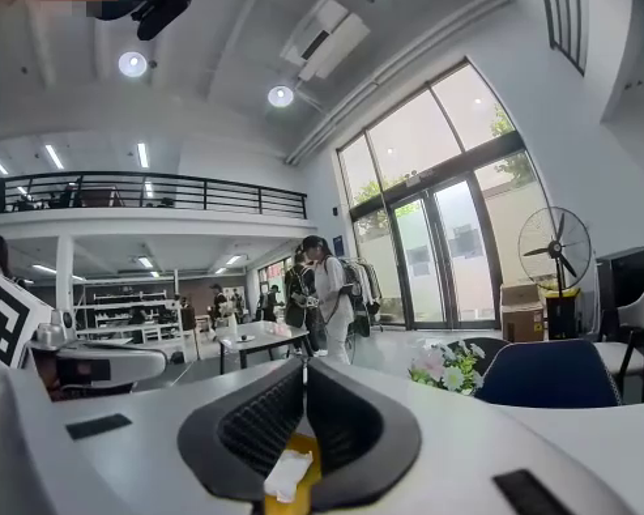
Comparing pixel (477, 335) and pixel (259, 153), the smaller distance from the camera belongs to pixel (477, 335).
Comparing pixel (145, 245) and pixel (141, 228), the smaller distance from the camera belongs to pixel (141, 228).
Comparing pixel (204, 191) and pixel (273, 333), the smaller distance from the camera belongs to pixel (273, 333).
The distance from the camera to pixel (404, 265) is 3.56 meters.
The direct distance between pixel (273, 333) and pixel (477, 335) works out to 2.84 meters.
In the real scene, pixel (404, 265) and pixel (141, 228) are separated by 4.79 meters, point to point.
